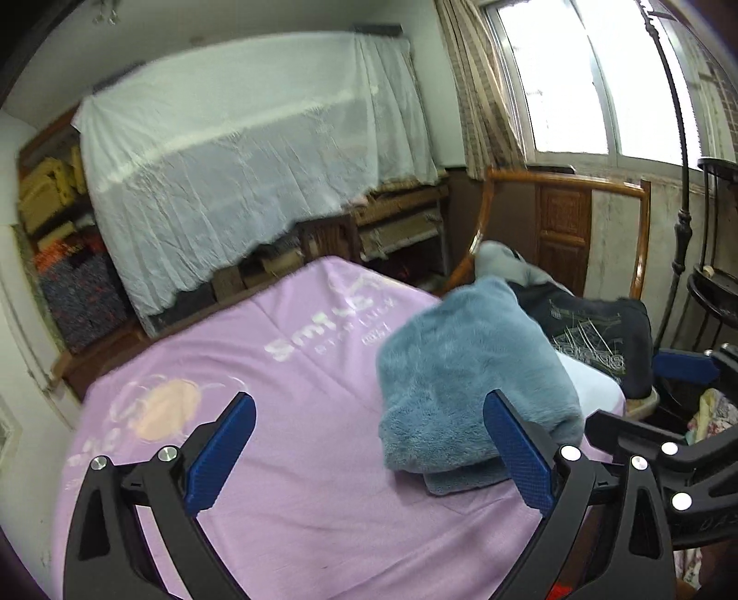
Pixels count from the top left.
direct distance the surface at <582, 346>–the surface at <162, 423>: 75.2 cm
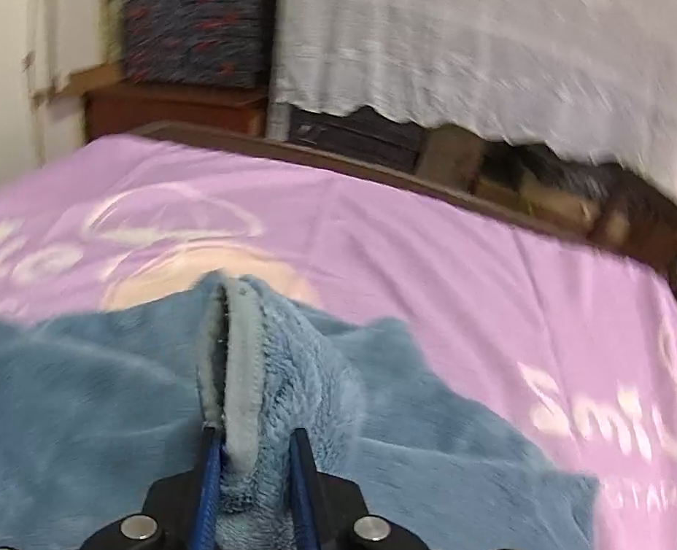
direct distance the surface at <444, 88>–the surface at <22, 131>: 121.8 cm
